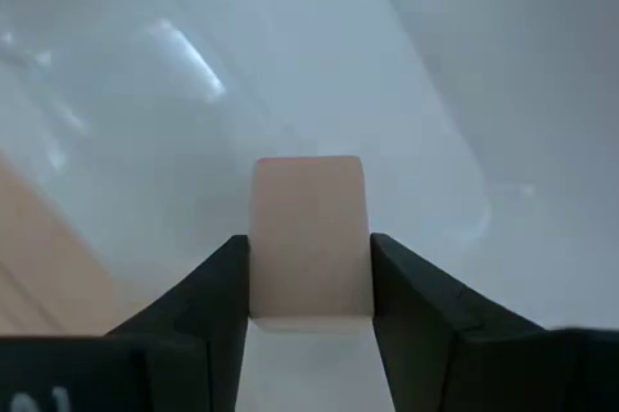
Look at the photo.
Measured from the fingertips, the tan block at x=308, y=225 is 1.2 centimeters away.
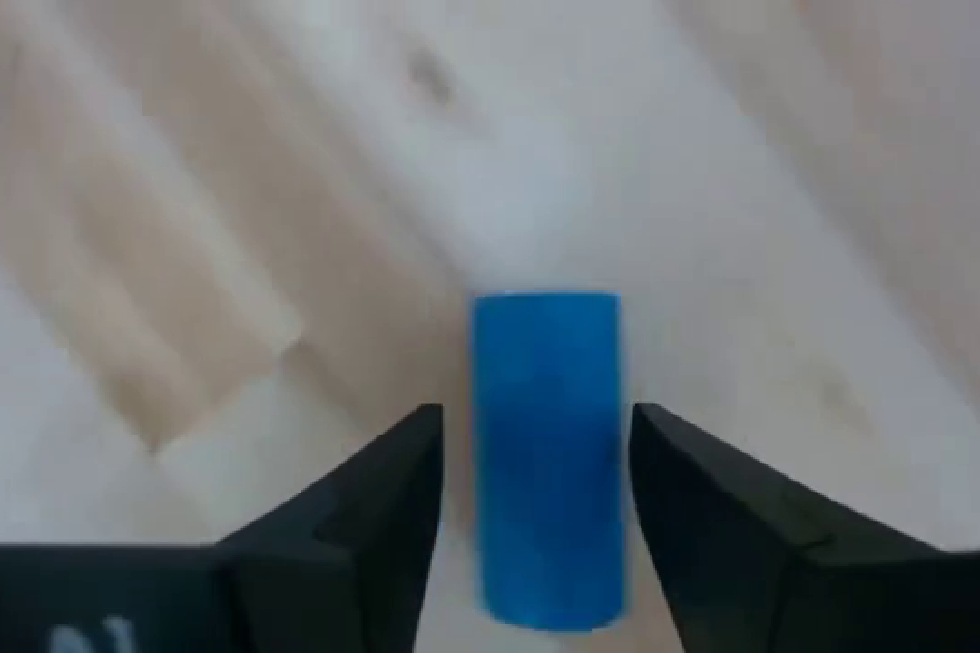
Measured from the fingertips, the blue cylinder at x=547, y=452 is 0.5 centimeters away.
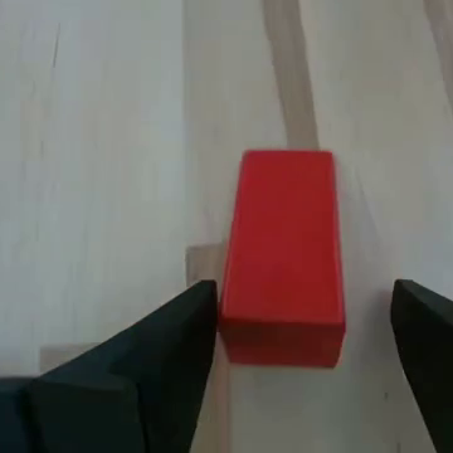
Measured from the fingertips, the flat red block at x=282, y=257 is 1.8 centimeters away.
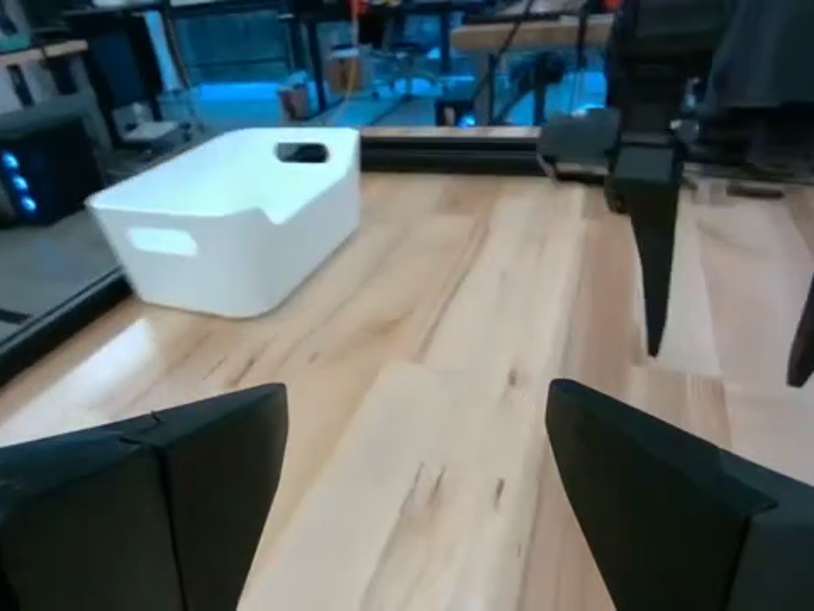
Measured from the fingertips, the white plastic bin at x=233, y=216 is 25.7 centimeters away.
